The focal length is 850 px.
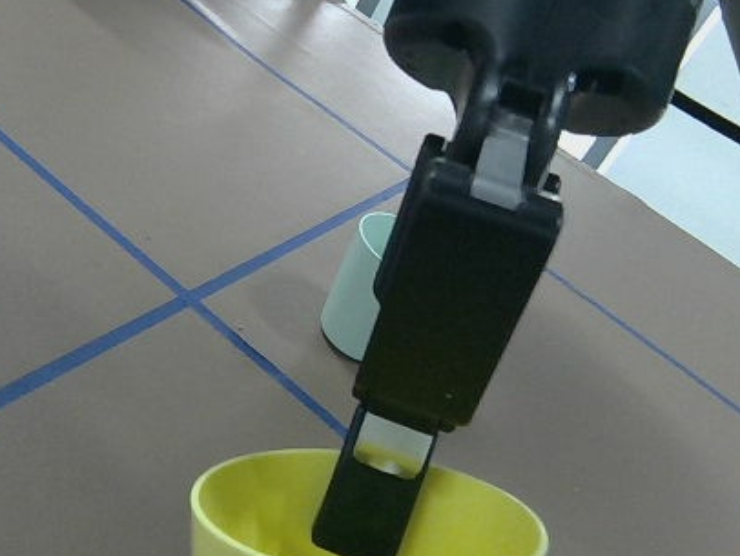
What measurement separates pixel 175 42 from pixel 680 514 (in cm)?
63.2

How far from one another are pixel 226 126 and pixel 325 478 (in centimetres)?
58.9

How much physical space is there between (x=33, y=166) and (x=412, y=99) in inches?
23.51

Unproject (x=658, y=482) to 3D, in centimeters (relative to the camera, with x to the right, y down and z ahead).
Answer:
(21.5, 15.2, 66.6)

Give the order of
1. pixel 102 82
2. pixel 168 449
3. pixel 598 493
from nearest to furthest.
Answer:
pixel 168 449, pixel 598 493, pixel 102 82

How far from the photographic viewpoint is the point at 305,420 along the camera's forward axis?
1.710ft

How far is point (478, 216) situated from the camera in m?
0.170

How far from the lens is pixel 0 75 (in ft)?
2.123

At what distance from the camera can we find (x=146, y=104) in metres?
0.726

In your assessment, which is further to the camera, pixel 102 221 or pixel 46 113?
pixel 46 113

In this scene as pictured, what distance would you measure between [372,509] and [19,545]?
0.228 metres

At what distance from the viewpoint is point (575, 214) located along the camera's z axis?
1.032 m

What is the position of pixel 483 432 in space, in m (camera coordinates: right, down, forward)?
(0.078, 0.107, 0.604)

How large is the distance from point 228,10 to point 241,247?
489 mm

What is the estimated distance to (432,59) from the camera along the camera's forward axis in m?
0.208

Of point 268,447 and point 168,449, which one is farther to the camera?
point 268,447

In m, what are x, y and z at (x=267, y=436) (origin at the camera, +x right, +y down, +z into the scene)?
(-0.060, 0.092, 0.494)

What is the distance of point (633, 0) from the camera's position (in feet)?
0.604

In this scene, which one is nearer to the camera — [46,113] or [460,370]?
[460,370]

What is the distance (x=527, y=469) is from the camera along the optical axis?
0.596m

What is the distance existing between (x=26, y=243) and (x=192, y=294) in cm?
11.1

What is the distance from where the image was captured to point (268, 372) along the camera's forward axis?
53.8 centimetres

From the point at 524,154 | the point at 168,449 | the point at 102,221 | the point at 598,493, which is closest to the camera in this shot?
the point at 524,154
